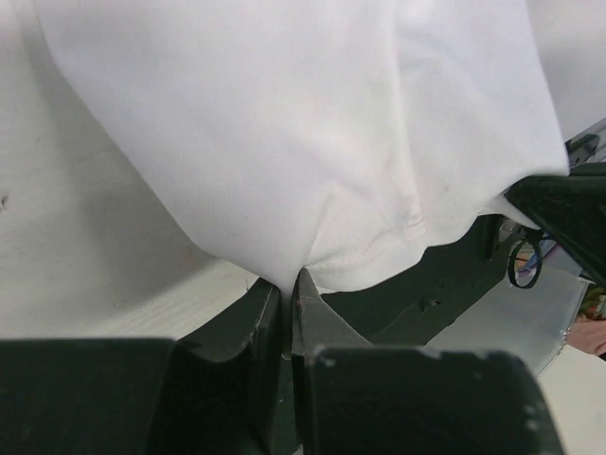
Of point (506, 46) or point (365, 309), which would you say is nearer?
point (506, 46)

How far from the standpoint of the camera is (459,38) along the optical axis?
18.7 centimetres

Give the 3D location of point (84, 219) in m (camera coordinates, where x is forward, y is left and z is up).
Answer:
(0.131, 0.077, 0.004)

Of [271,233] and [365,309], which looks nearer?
[271,233]

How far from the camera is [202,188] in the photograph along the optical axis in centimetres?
14.3

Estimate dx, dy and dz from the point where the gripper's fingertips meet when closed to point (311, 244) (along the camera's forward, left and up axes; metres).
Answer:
(0.005, -0.010, 0.012)

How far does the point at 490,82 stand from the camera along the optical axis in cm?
19.2

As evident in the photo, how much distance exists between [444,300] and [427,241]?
0.525 ft

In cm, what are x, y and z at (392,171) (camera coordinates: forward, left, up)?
(19.1, -4.7, 3.1)

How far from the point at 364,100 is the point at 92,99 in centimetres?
11.6

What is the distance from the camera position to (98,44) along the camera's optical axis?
113mm

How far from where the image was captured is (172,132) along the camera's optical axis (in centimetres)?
13.5

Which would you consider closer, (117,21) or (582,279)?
(117,21)

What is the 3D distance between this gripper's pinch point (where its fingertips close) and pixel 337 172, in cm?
5.3

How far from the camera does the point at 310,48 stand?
15.6 centimetres

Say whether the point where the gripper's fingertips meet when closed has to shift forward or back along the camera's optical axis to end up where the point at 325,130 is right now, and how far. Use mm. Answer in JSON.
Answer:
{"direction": "forward", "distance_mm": 19}

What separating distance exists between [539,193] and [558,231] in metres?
0.02

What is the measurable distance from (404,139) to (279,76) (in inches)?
2.99

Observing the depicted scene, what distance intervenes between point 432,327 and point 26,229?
32.0 centimetres

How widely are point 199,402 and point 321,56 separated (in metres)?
0.15

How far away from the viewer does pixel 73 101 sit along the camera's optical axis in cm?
11.5

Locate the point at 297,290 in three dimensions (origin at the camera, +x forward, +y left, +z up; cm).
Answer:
(11.4, 0.1, -1.8)

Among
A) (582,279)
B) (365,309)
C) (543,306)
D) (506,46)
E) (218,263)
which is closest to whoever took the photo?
(218,263)

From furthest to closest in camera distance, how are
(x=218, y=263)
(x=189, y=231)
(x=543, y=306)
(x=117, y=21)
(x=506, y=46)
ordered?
(x=543, y=306)
(x=506, y=46)
(x=218, y=263)
(x=189, y=231)
(x=117, y=21)

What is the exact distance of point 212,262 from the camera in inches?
6.73

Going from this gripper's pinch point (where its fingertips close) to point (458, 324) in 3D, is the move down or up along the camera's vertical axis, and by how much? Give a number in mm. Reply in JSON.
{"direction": "down", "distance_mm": 79}

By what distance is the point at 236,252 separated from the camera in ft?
0.47
